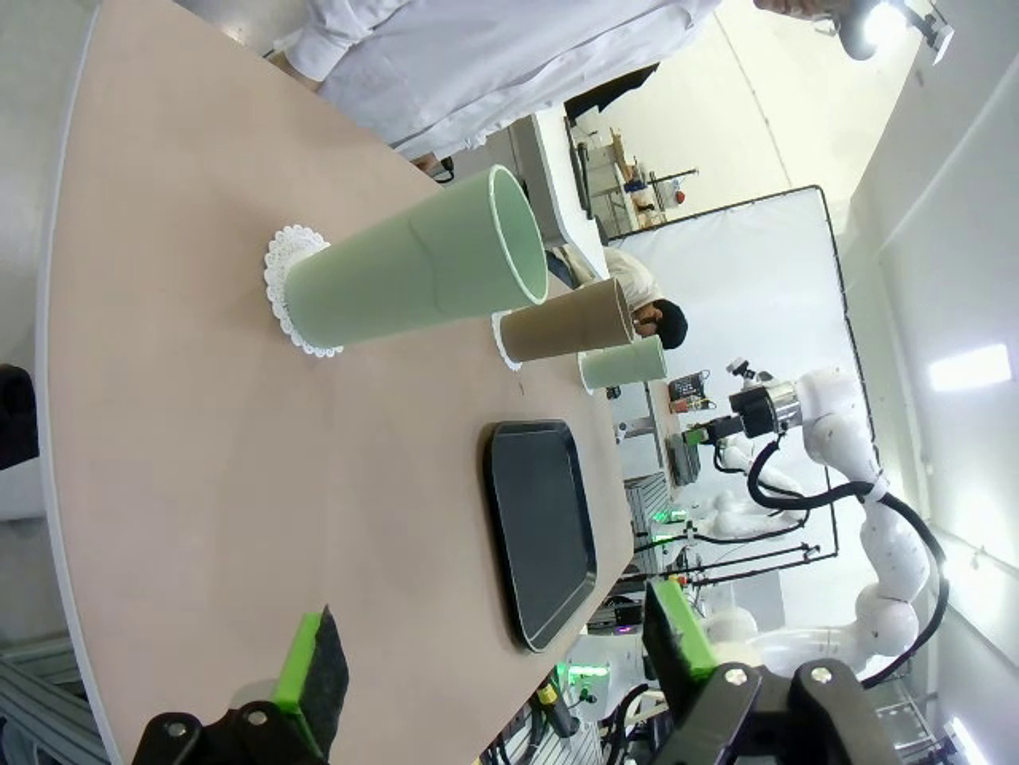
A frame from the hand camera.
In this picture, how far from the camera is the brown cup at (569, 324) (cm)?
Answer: It's about 69.5 centimetres away.
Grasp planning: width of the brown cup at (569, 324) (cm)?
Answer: That'd be about 7.1 centimetres.
